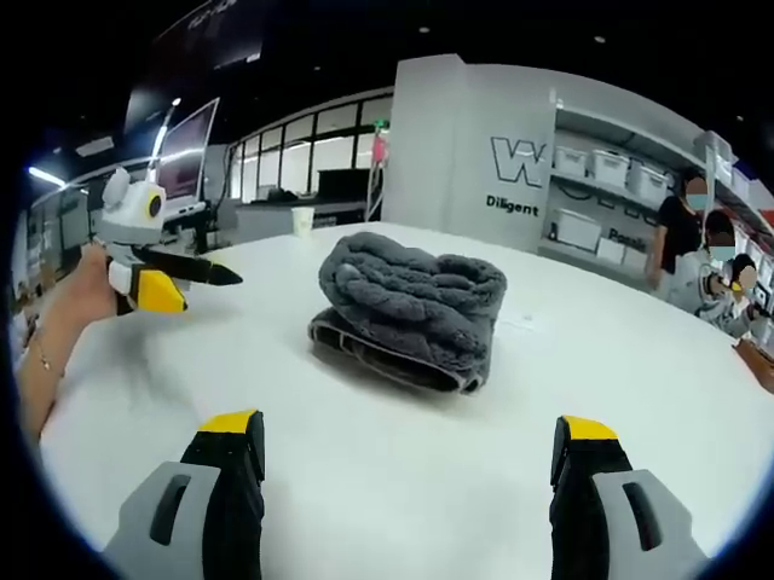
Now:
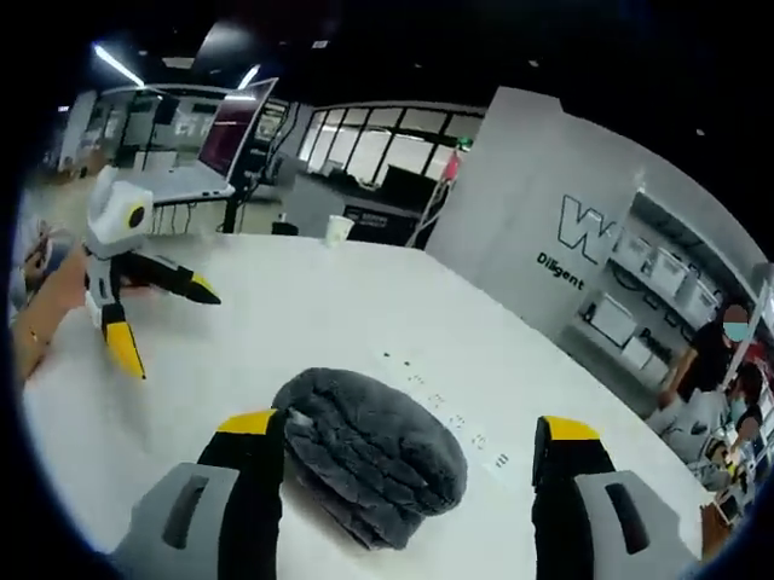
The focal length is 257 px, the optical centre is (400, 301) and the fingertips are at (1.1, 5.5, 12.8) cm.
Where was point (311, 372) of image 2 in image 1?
[343, 240]
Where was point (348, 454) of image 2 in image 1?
[397, 282]
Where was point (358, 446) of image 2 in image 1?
[403, 274]
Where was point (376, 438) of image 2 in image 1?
[416, 262]
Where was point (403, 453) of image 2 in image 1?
[443, 267]
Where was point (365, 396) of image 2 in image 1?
[393, 244]
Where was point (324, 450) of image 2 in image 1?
[376, 284]
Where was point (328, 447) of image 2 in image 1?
[378, 282]
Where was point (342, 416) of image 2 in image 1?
[382, 259]
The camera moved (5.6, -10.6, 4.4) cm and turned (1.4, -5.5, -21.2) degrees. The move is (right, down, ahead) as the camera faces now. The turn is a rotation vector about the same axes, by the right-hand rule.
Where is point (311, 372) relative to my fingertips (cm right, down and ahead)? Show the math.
Match in image 1: (343, 240)
Lens distortion: small
With the camera's turn undone = (343, 240) rotated by (-1.4, 5.5, 21.2) degrees = (392, 235)
Parallax in y = 235 - 372 = -137 px
Pixels from centre = 235 - 301 = -66 px
Depth = (focal length * move down - pixels from centre * move ahead) / parallax = (257 * (-10.6) - (-66) * 4.4) / (-137) = (-2724.2 - (-290.4)) / (-137) = -2433.8 / (-137) = 17.8 cm
Right of the camera ≈ -6.6 cm
Down from the camera ≈ 5.3 cm
From the fingertips = (right, down, depth) - fingertips = (-6.6, 5.3, 17.8) - (1.1, 5.5, 12.8) = (-7.7, -0.2, 5.0) cm
Is that point where the fingertips would close? no
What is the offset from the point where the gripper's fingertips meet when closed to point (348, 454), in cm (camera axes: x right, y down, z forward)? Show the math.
Match in image 1: (397, 282)
Lens distortion: too large to triangulate
Depth by eye ≈ 14.4 cm
Right of the camera ≈ -3.4 cm
Down from the camera ≈ 10.0 cm
From the fingertips = (right, down, depth) - fingertips = (-3.4, 10.0, 14.4) - (1.1, 5.5, 12.8) = (-4.5, 4.5, 1.6) cm
Is that point where the fingertips would close? no
